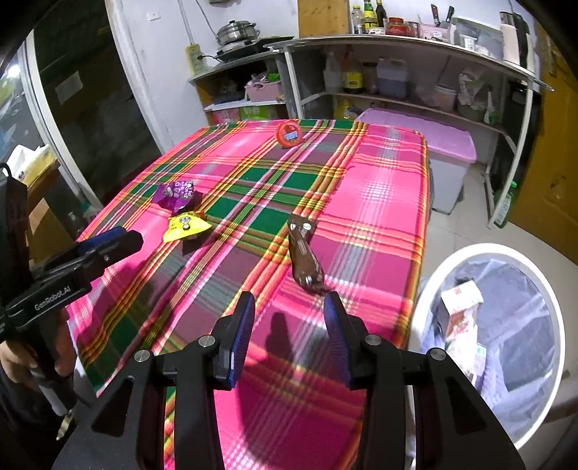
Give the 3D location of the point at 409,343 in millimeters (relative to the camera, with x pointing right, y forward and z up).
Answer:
(98, 146, -81)

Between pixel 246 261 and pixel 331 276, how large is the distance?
8.0 cm

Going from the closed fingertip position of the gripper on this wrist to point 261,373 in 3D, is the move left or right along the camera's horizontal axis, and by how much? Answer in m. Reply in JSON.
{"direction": "left", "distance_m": 0.019}

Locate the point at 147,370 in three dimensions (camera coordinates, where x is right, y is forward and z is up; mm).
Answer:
(-49, 57, -44)

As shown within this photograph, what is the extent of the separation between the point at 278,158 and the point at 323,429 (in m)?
0.336

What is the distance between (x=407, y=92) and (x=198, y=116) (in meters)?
1.273

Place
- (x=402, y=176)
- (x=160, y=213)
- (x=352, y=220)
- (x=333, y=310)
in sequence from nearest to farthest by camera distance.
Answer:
(x=333, y=310) → (x=352, y=220) → (x=402, y=176) → (x=160, y=213)

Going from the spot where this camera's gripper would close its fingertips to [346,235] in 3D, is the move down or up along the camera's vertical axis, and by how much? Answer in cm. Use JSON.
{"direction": "up", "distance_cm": 4.4}

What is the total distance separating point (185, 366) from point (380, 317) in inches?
5.21

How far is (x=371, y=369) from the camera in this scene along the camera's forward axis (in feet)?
0.216

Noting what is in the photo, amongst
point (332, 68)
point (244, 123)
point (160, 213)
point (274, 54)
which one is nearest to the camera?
point (160, 213)

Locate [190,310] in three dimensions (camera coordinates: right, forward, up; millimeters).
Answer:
(-88, 180, -60)

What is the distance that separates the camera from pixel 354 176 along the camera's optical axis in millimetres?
257

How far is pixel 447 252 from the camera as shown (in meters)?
0.705

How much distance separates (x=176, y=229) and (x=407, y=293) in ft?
0.732

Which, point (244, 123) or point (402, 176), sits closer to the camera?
point (402, 176)

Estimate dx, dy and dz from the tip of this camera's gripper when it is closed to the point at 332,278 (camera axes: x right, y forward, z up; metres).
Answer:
(0.035, 0.046, 0.008)

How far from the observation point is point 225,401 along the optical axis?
0.404 ft

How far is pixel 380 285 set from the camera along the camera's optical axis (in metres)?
0.162

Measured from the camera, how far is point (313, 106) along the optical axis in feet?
3.374

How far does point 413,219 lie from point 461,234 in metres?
0.816

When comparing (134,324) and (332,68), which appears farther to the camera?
(332,68)

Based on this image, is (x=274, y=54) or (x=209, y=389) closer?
(x=209, y=389)

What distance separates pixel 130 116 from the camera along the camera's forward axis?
2200 millimetres

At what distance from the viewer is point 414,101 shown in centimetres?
78.5

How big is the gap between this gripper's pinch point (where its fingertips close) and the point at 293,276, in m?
0.047

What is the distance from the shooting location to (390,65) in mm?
721
